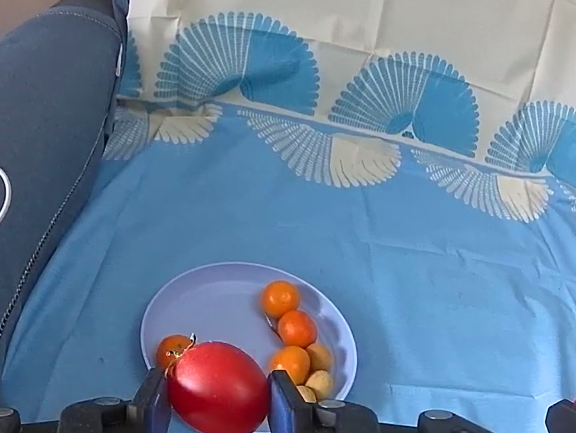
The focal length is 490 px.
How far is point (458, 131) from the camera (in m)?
0.751
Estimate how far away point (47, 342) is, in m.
0.425
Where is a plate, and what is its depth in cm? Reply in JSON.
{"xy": [209, 297], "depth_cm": 48.0}
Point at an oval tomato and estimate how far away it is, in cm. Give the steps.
Pixel: (219, 397)
Edges: (182, 354), (256, 428)
Size in the image = sqrt((256 - 182)**2 + (428 - 354)**2) = 105 px
Physical size ~ 3.1 cm
Distance from the camera = focal length * physical size / size in the image = 490 * 3.1 / 105 = 14.5 cm
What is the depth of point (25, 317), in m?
0.431
